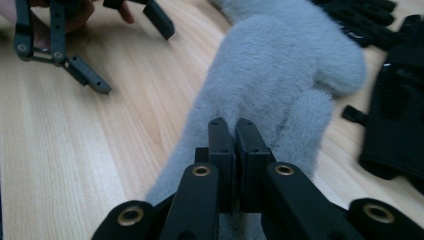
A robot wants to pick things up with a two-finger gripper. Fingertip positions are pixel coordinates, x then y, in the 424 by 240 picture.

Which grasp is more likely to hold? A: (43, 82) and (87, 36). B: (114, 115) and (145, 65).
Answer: A

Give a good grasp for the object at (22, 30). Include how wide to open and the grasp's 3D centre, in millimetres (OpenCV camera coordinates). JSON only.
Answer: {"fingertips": [[29, 87], [90, 35]], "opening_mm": 72, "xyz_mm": [-134, -54, 193]}

